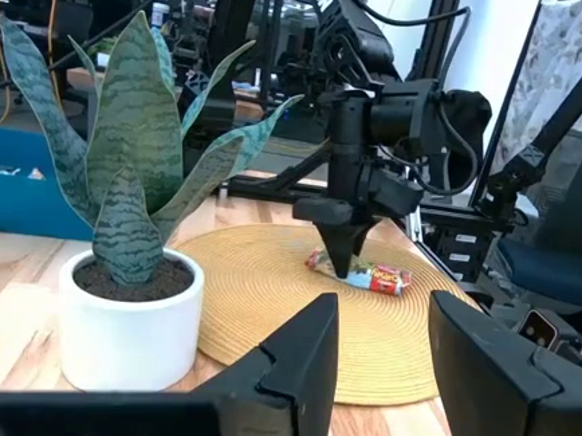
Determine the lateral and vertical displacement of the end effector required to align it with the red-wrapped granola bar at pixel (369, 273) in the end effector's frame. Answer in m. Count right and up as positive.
[0.015, -0.168]
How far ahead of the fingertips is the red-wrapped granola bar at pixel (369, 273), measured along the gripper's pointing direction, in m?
0.391
